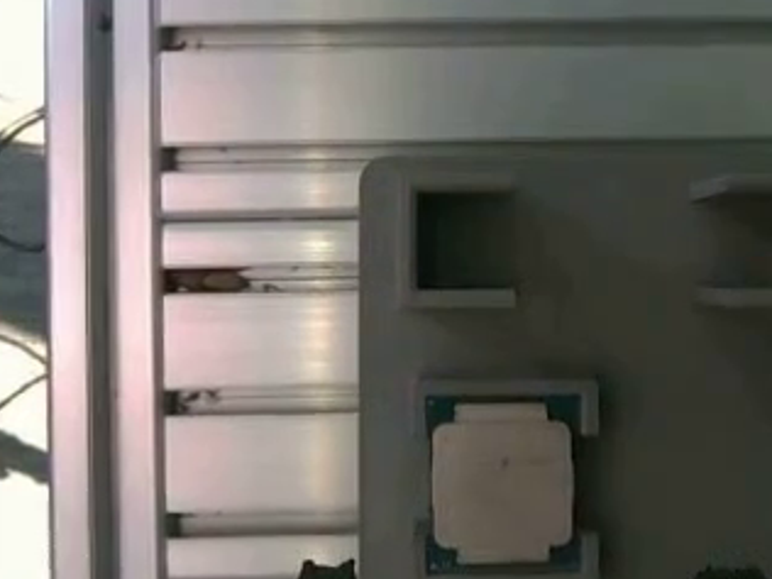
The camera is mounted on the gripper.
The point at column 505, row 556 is 1.7 centimeters above the tabletop.
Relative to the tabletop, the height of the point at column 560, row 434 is 1.7 centimeters.
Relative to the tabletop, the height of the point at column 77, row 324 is 0.0 centimeters.
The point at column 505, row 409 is 1.7 centimeters above the tabletop.
